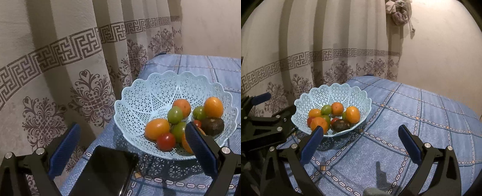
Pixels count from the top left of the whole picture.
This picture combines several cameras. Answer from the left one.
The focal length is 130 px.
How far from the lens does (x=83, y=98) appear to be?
25.9cm

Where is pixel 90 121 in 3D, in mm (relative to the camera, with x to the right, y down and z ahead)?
(-69, 54, 292)

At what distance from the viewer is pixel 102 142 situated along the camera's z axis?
0.232 meters

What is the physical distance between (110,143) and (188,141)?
0.514 feet

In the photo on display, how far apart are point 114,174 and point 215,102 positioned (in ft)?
0.654

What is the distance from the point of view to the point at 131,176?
6.58 inches

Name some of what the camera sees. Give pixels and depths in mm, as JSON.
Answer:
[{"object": "pale blue lattice basket", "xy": [145, 94], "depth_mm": 284}, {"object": "black phone", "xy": [101, 183], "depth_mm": 161}, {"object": "red tomato", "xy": [166, 140], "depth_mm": 173}]

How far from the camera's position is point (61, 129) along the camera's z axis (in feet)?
0.945

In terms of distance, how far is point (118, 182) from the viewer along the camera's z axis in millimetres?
159

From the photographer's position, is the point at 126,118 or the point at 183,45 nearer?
the point at 126,118

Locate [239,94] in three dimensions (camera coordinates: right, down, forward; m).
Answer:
(0.304, -0.001, 0.230)

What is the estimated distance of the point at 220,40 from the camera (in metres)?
0.806

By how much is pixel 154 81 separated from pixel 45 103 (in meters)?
0.248

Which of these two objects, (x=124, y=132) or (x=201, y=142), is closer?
(x=201, y=142)

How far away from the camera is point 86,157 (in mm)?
209

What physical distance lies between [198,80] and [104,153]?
24.3 cm

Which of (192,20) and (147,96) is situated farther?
(192,20)

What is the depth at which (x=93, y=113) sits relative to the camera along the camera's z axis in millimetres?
277
